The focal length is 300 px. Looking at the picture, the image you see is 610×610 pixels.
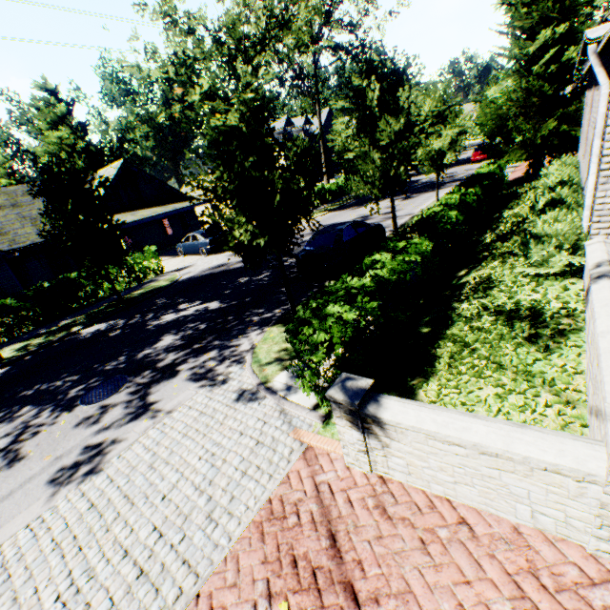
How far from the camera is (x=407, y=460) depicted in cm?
359

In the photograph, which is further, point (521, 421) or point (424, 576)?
point (521, 421)

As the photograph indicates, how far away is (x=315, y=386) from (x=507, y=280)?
16.0 ft

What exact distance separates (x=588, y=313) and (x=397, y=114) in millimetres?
10553

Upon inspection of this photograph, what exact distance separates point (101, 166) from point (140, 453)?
62536 millimetres

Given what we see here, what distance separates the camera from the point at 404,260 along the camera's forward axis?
686cm

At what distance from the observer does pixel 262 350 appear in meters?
7.81

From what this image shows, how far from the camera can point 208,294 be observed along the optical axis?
13.2 metres

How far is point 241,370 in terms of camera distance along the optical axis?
7348mm

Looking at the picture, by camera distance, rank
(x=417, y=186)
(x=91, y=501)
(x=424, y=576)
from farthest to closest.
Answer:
(x=417, y=186) > (x=91, y=501) > (x=424, y=576)

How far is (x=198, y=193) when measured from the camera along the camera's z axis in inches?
1481

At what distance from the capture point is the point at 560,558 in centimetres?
268

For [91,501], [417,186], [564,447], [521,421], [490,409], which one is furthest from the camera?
[417,186]

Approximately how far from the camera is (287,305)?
10336 millimetres

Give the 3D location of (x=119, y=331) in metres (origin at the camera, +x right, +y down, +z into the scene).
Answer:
(-7.13, 1.01, 11.73)

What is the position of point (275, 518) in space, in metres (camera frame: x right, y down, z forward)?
(-0.38, 2.78, 3.98)

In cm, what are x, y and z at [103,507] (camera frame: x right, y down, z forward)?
(-311, 313, 471)

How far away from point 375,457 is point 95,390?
7.65m

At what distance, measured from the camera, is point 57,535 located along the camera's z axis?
4.46 metres

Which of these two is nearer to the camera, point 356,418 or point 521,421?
point 356,418

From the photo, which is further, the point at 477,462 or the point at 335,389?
the point at 335,389

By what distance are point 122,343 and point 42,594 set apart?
775 cm

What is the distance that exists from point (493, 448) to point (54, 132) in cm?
6684
